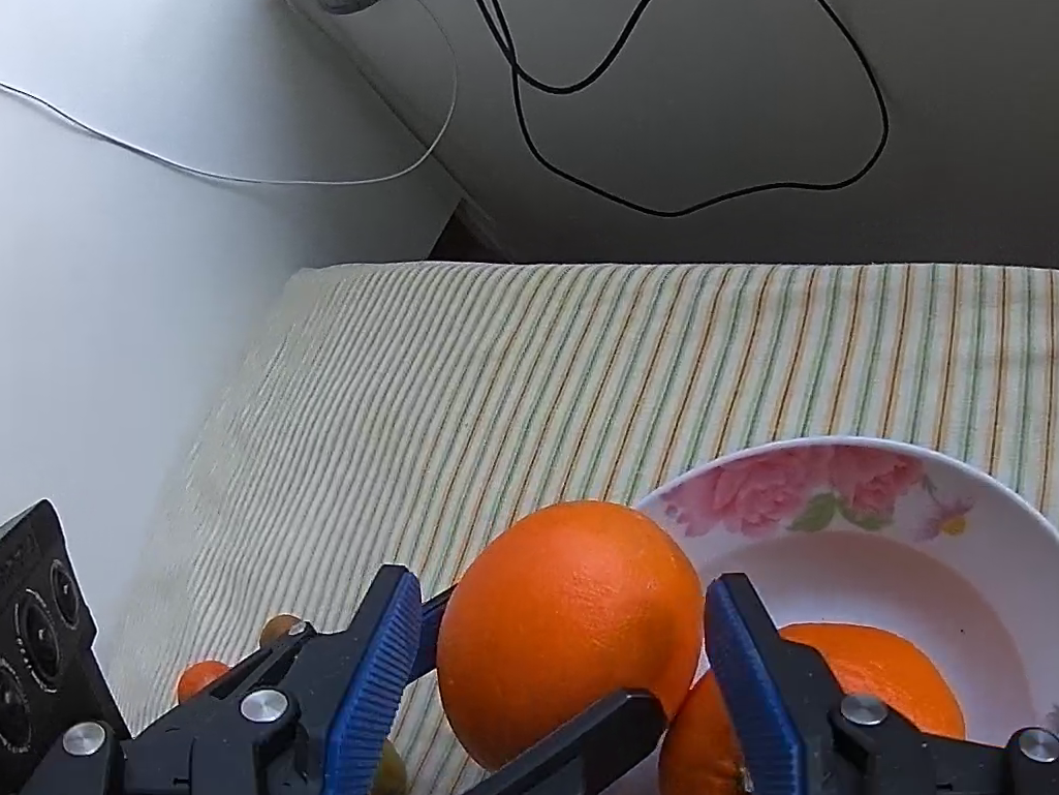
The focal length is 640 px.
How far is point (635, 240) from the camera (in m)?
0.567
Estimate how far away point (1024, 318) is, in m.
0.172
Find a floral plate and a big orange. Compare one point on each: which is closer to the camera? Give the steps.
Floral plate: at (897, 537), depth ≈ 15.2 cm
Big orange: at (581, 602), depth ≈ 12.1 cm
Compare the depths: 12.1 < 15.2
Closer to the camera: big orange
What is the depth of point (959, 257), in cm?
40.9
